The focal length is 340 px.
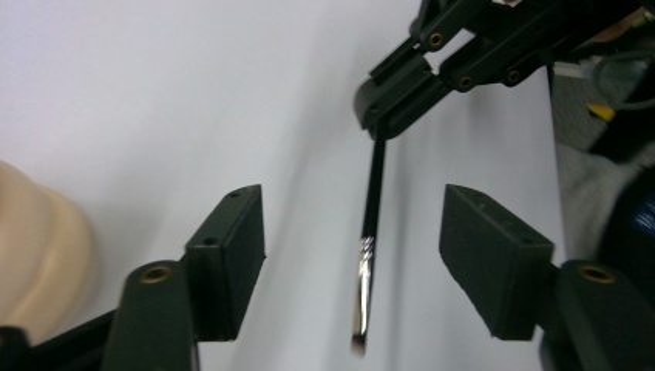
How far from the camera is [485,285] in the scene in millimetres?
81

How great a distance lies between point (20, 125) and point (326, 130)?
0.228 meters

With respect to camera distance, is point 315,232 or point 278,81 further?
point 278,81

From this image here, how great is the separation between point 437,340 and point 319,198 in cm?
10.8

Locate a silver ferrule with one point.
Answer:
(365,268)

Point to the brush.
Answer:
(374, 192)

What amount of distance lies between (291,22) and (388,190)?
0.185m

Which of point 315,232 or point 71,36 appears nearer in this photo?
point 315,232

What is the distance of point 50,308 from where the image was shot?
16.4cm

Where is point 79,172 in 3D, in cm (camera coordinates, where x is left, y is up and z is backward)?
(17.1, 0.9, -23.0)

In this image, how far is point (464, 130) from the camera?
249mm

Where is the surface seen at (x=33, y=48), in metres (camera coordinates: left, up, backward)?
(0.254, 0.118, -0.287)

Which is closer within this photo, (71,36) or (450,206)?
(450,206)

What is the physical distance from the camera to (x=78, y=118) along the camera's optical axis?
25.2cm

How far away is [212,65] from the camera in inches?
10.92

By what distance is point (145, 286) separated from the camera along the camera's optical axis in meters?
0.065

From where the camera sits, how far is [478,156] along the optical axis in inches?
9.36

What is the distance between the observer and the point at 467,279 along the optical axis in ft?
0.296

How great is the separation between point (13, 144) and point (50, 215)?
0.399 feet
